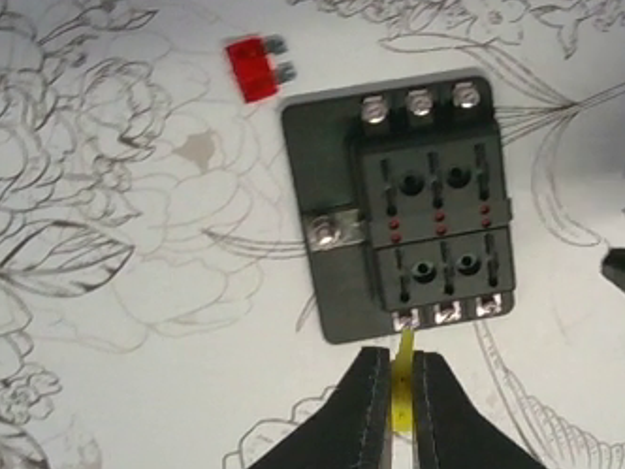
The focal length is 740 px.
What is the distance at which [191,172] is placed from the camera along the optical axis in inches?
10.01

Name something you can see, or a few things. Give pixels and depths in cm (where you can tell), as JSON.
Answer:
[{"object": "fuse box", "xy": [401, 211], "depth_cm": 23.6}, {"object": "thin yellow fuse", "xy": [405, 373]}]

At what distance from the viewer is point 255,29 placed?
0.794 feet

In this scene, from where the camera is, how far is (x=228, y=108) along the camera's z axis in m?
0.248

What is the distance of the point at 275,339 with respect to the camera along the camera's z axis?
0.887 feet

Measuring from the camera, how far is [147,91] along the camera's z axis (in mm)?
247

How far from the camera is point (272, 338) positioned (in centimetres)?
27.0

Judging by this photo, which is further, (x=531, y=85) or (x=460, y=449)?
(x=531, y=85)

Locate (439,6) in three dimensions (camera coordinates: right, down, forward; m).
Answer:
(0.041, -0.074, 0.239)

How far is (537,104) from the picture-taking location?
24.7cm

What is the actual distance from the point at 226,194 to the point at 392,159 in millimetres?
60

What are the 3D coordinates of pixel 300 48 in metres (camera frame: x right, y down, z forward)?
(-0.003, -0.060, 0.243)

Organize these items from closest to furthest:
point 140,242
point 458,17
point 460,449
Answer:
point 460,449, point 458,17, point 140,242

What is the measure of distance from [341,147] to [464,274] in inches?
2.30

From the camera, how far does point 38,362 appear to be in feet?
0.895

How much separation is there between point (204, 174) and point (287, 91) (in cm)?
3.9

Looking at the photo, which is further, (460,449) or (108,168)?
(108,168)

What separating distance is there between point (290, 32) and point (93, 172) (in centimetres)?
7.9
